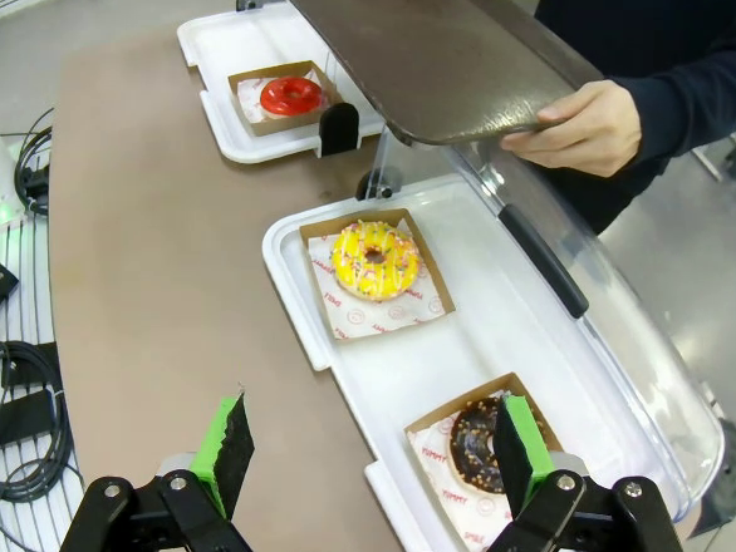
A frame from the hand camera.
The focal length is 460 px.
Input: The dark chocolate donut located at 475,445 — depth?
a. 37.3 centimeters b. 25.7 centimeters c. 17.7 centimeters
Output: a
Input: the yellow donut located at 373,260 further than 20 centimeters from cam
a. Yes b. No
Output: a
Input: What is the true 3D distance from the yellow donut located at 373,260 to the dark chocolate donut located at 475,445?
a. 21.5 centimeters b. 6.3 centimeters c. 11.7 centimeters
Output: a
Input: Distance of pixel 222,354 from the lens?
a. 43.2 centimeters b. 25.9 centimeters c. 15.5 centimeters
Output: a
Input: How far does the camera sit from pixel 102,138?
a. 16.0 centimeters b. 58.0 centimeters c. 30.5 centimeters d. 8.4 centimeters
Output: b
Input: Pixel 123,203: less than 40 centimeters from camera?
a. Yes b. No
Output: b
